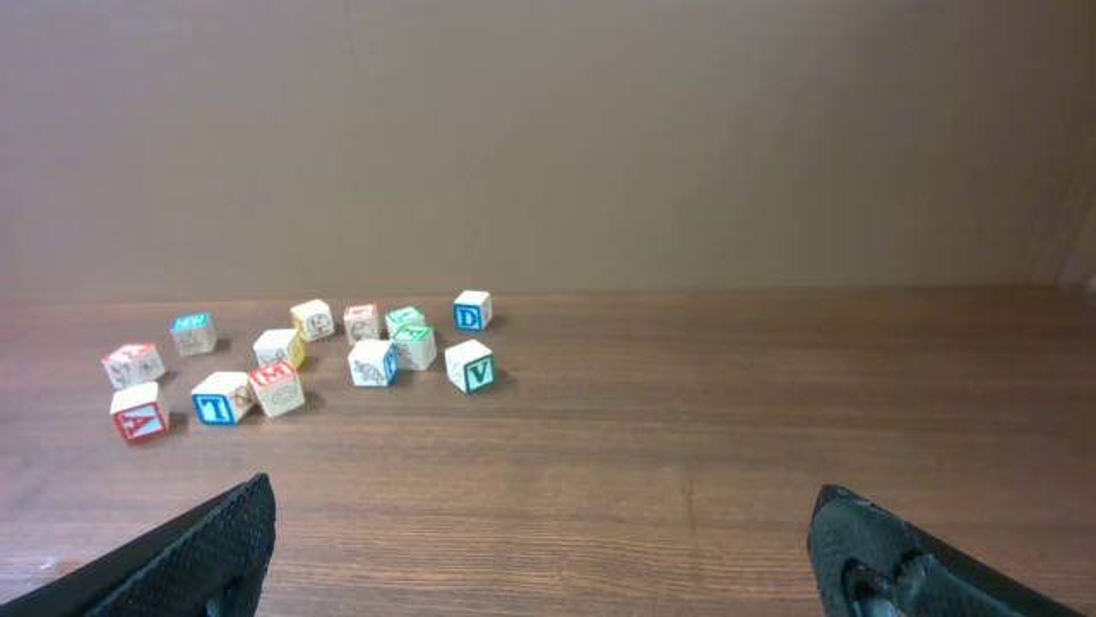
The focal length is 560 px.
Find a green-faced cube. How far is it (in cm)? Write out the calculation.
Pixel: (470, 359)
Edges: (463, 343), (479, 390)
Size in pixels = √((479 − 463)² + (390 − 343)²) = 50 px
True size ≈ 4.1 cm
Depth = focal length × true size ÷ size in pixels = 560 × 4.1 ÷ 50 = 45.9 cm
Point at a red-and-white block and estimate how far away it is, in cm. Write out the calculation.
Pixel: (139, 408)
Edges: (131, 388), (147, 437)
Size in pixels = √((147 − 131)² + (437 − 388)²) = 52 px
True size ≈ 4.0 cm
Depth = focal length × true size ÷ size in pixels = 560 × 4.0 ÷ 52 = 43.1 cm
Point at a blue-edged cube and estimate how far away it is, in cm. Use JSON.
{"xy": [473, 314], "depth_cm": 54.9}
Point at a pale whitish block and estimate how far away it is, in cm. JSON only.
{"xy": [134, 365], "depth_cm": 48.2}
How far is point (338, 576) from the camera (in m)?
0.304
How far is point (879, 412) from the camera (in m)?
0.407
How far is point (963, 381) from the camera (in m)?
0.438
